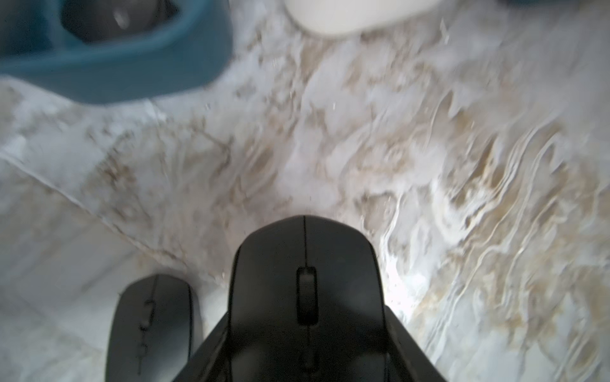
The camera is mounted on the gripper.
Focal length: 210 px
**Find which of the teal bin at (132, 75) and the white bin at (347, 16) lies farther from the camera.**
white bin

**Does the camera see the surface at (86, 30) from a shorter distance than the surface at (535, 60)?**
yes

**Work out how far the surface at (425, 37) is from the camera's viewpoint. Measure in millimeters. Leave out the unit.**
175

**What is the depth value of the surface at (462, 356)? Measure in millimeters. Leave out the unit.**
167

**The surface at (350, 53) — depth? Measure in millimeters. Leave out the unit.**
172

**Checking: how far is the surface at (459, 261) from my camera right now? Measure in millimeters. Leave out the unit.**
170

**Depth of the surface at (399, 201) from the viewer? Measure in millimeters. Leave out the unit.**
169

